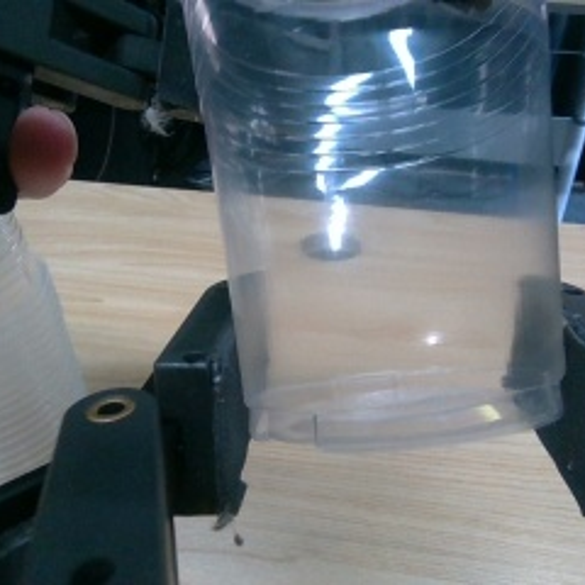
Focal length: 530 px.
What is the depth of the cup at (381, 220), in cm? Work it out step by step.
Physical size: about 4.9 cm
Edge pixels: (223, 228), (554, 212)
Apparent size = sqrt((554 - 223)^2 + (228 - 212)^2) = 331 px
Depth = focal length * physical size / apparent size = 530 * 4.9 / 331 = 7.8 cm
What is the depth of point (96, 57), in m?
0.107
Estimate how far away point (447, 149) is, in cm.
7.1
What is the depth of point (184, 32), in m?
0.113
